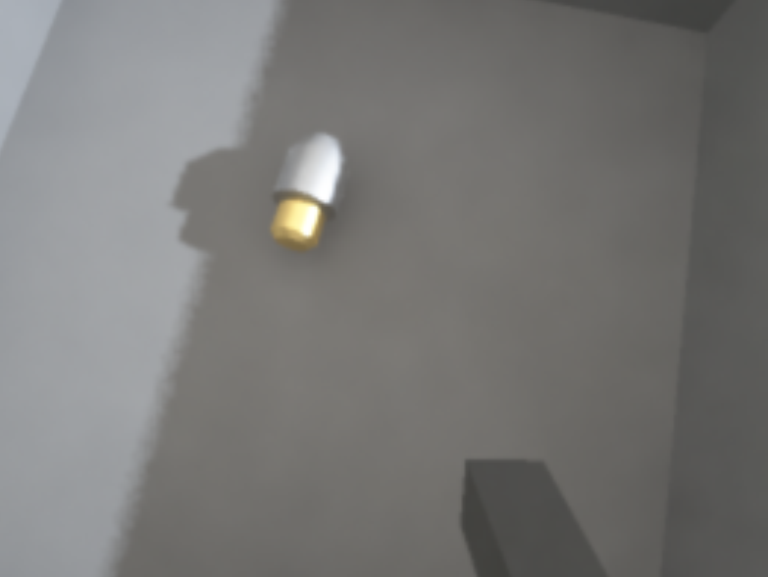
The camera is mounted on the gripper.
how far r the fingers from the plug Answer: Measured from the fingertips, the plug is 13.8 cm away.
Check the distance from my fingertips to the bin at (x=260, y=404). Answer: From the fingertips, the distance to the bin comes to 12.5 cm.
